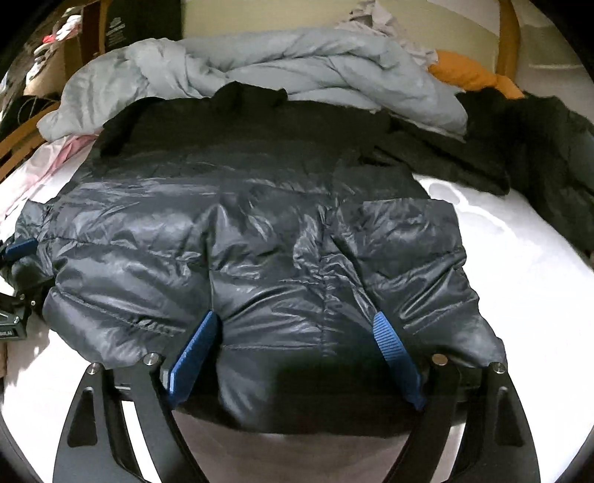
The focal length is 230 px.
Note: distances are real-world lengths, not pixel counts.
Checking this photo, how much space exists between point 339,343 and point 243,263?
0.069 m

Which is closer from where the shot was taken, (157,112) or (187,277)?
(187,277)

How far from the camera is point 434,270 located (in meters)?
0.120

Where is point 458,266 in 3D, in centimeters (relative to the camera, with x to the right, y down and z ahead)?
(10.6, 1.0, 12.1)

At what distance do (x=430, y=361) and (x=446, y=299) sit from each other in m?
0.061

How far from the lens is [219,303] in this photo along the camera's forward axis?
117mm

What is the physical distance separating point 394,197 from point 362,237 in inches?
2.71

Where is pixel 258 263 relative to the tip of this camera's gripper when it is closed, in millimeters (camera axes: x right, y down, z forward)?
(-23, -29, 1)

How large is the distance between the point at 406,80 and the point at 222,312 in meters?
0.633

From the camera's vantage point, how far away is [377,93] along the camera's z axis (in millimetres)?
459

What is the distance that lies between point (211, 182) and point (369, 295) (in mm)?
157

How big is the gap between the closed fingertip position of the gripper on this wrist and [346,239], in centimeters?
5.4

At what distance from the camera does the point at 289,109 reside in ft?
1.217

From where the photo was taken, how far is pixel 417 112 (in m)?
0.457

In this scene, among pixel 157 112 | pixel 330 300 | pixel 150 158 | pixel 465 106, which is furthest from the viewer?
pixel 465 106

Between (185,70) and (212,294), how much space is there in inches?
23.74

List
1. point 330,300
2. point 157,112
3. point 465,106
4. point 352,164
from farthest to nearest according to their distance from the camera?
point 465,106 → point 157,112 → point 352,164 → point 330,300

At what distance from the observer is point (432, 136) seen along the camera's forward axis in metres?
0.303

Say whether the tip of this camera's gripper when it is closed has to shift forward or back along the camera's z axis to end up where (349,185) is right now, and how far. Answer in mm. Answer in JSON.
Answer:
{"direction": "forward", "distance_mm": 57}

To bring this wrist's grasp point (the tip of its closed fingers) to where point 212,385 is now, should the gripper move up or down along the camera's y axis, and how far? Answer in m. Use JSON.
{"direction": "down", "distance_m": 0.027}

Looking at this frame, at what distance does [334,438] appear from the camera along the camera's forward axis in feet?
0.241

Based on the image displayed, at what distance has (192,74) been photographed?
1.310 feet

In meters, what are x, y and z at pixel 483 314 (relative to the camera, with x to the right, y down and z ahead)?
(0.135, 0.045, 0.119)

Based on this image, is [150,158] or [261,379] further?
[150,158]

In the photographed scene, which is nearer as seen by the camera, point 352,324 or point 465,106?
point 352,324

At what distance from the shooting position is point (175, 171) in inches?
8.46

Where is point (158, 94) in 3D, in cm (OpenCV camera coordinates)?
(-41.3, -46.8, 47.1)
